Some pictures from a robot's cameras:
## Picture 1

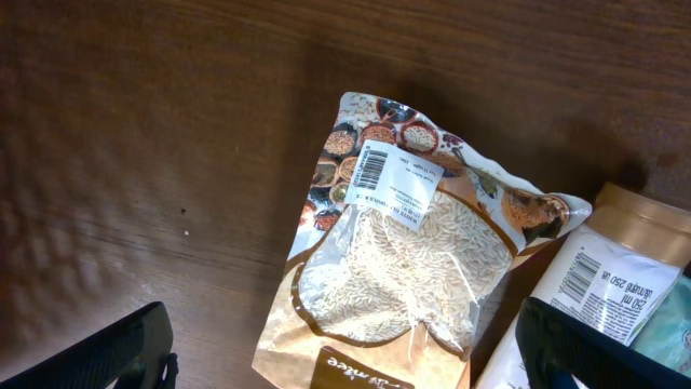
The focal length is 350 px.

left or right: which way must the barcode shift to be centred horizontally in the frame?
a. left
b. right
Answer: a
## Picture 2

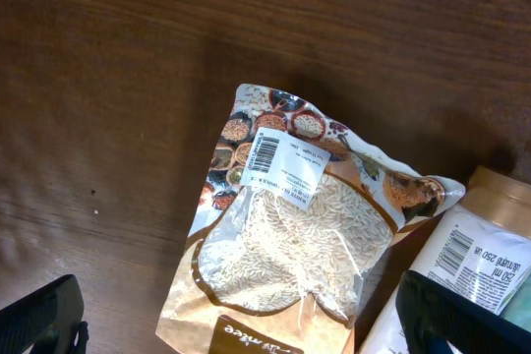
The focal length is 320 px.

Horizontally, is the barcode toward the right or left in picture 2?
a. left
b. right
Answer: b
